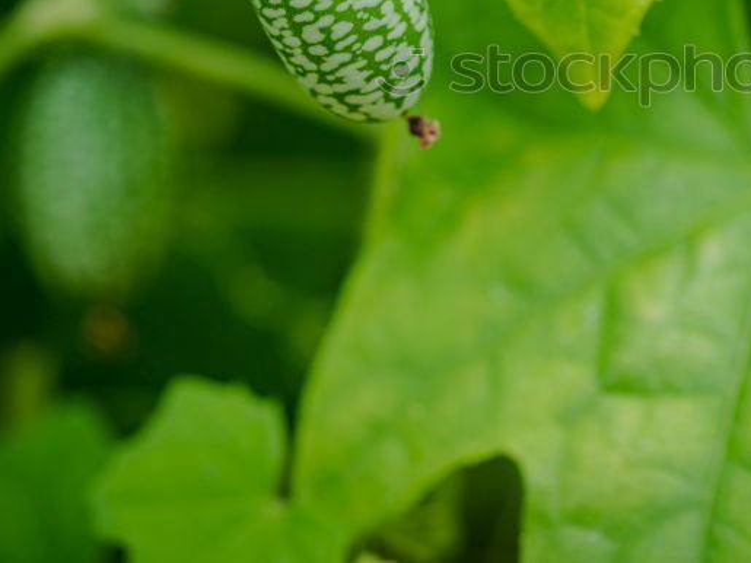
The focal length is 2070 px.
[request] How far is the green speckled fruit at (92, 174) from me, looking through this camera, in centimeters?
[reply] Depth: 25.4 cm.
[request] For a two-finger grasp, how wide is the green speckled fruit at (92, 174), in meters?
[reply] Looks like 0.019 m.
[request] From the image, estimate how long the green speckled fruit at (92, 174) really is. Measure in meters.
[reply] I make the green speckled fruit at (92, 174) about 0.030 m.
